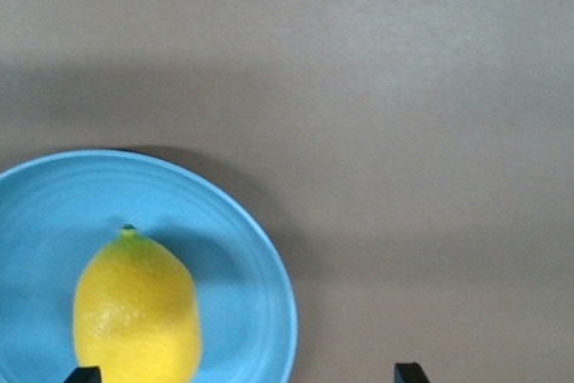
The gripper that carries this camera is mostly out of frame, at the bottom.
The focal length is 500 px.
- Need the left-right offset of the blue plate at pixel [7, 259] wrt the fingertips. (in cm) No need to be exact.
- 13 centimetres left
- Need the left-right offset of the lemon at pixel [135, 297] wrt the fingertips. (in cm) No need to be exact.
- 5 centimetres left
- Along the approach direction, how far is the lemon at pixel [135, 297] past the fingertips? (in cm) No need to be exact.
- about 6 centimetres
